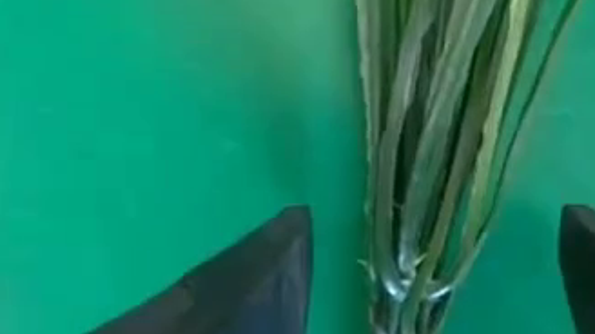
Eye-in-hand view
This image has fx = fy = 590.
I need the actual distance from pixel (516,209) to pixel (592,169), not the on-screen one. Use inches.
about 0.7 in
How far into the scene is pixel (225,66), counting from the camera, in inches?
about 4.9 in
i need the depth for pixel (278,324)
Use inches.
about 3.2 in
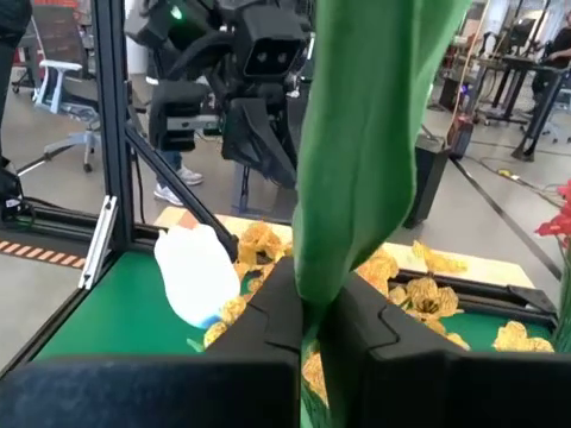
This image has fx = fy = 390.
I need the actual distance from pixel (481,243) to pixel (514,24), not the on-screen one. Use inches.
about 139.8 in
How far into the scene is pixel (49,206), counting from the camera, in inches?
about 29.0 in
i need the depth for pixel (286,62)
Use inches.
about 12.4 in
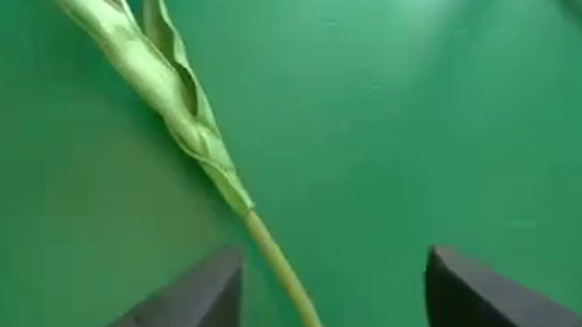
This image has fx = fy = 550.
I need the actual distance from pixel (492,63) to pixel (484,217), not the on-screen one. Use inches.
about 3.0 in
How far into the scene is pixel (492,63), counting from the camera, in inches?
about 9.6 in
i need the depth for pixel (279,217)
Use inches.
about 7.4 in
